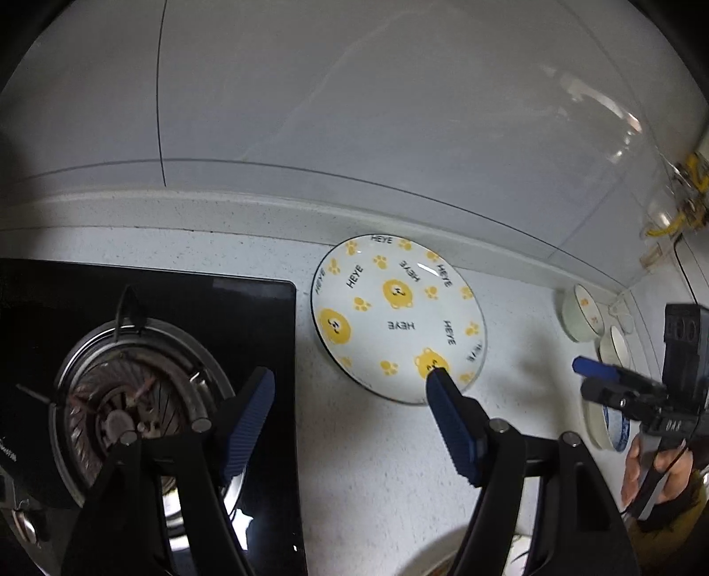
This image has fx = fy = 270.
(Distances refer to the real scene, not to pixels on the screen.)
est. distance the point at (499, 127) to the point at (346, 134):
16.4 cm
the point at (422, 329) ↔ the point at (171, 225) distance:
33.7 cm
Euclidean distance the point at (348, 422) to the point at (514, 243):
36.9 cm
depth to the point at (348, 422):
24.1 cm
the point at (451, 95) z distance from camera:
19.1 cm
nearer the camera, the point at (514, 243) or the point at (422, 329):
the point at (422, 329)
